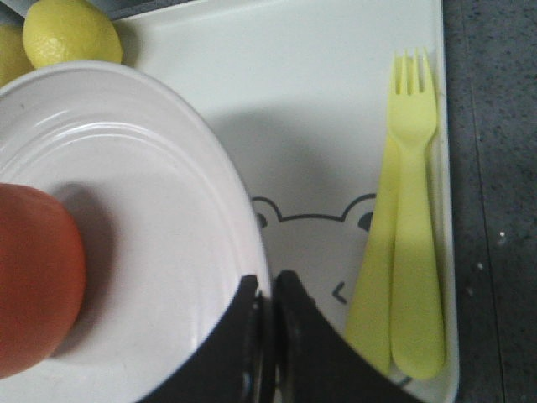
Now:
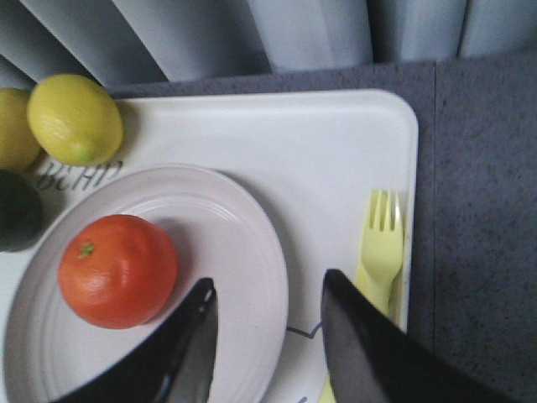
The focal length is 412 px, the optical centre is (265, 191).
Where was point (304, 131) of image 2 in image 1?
[313, 14]
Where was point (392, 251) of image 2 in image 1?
[424, 113]
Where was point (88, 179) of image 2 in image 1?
hidden
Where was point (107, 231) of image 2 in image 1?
hidden
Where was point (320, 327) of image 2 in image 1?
[351, 208]
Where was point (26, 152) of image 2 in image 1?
hidden
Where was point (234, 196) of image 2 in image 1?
[245, 94]
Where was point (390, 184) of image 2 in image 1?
[415, 47]
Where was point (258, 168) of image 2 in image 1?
[267, 62]
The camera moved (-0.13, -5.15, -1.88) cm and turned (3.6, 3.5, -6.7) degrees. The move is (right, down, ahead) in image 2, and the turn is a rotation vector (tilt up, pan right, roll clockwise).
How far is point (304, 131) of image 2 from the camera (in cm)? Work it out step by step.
In image 1: (313, 14)
Lens distortion: small
With the camera's turn undone = (313, 14) rotated by (-3.6, -3.5, 6.7) degrees = (305, 50)
Parallax in y = 50 − 131 = -81 px
Pixels from centre = 50 − 191 = -141 px
Depth = (focal length × move down − pixels from centre × move ahead) / parallax = (412 × (-5.15) − (-141) × (-1.88)) / (-81) = (-2121.8 − 265.08) / (-81) = -2386.88 / (-81) = 29.5 cm
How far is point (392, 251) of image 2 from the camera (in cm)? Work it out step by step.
In image 1: (424, 113)
Lens distortion: small
With the camera's turn undone = (424, 113) rotated by (-3.6, -3.5, 6.7) degrees = (401, 158)
Parallax in y = 158 − 251 = -93 px
Pixels from centre = 158 − 191 = -33 px
Depth = (focal length × move down − pixels from centre × move ahead) / parallax = (412 × (-5.15) − (-33) × (-1.88)) / (-93) = (-2121.8 − 62.04) / (-93) = -2183.84 / (-93) = 23.5 cm
